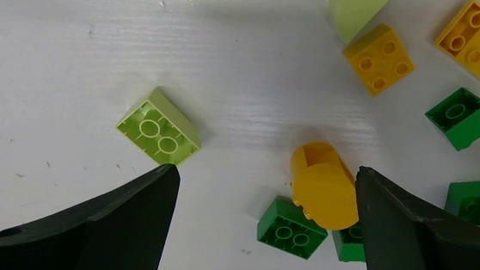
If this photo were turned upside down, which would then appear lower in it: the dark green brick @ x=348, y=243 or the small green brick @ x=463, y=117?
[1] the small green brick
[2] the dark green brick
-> 1
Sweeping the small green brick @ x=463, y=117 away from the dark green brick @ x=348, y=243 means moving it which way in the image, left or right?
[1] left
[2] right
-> 2
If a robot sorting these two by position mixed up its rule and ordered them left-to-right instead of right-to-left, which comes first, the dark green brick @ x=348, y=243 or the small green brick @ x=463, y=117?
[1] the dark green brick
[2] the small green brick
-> 1
